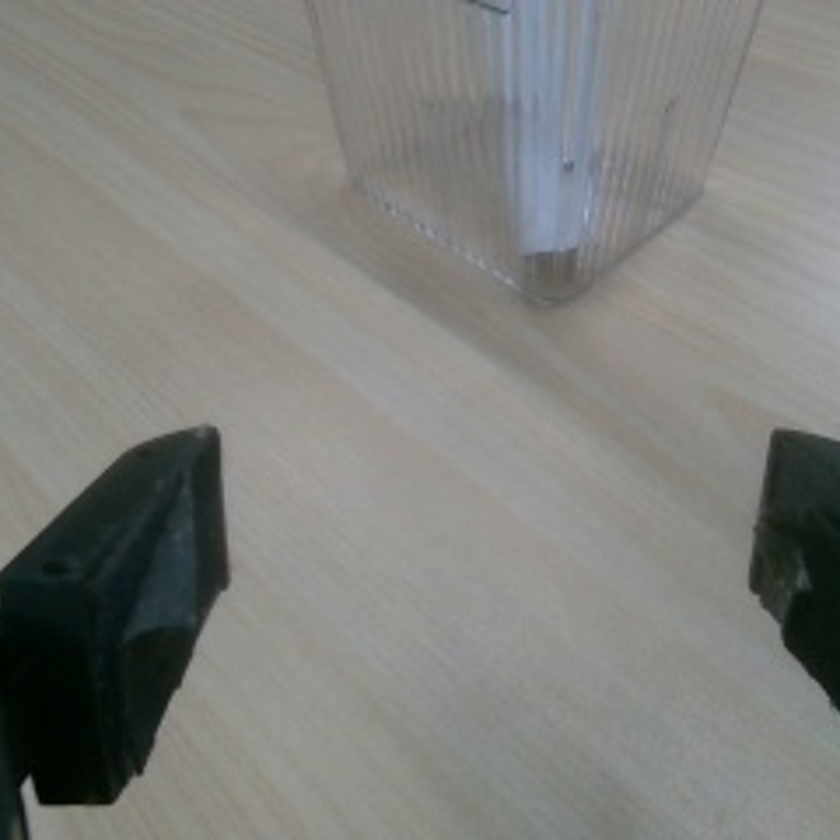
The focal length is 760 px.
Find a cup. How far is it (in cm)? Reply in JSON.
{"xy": [449, 141], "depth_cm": 21.3}
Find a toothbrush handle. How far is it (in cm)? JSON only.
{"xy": [547, 120], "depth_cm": 18.2}
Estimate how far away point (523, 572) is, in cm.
18.2
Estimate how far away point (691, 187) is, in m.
0.246
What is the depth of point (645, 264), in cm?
24.1
